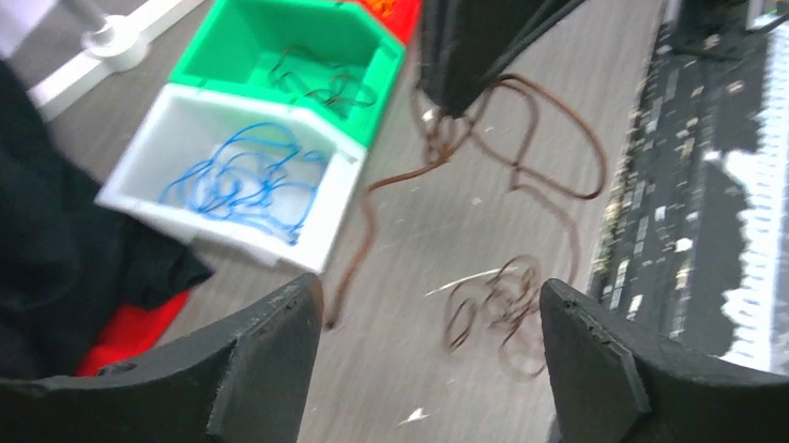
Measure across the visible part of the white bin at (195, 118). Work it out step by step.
Physical size ~ 18.7 cm
Opposite edges: (133, 138), (345, 209)
Size in the image = sqrt((345 - 133)**2 + (209 - 138)**2) = 224 px
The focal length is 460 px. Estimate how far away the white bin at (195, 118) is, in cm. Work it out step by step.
Distance from the camera = focal length * physical size / size in the image = 460 * 18.7 / 224 = 38.4 cm
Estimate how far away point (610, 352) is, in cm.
9.0
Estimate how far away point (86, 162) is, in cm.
47.5
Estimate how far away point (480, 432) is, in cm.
35.1
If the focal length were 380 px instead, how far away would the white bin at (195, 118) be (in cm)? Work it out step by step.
Distance from the camera = focal length * physical size / size in the image = 380 * 18.7 / 224 = 31.7 cm
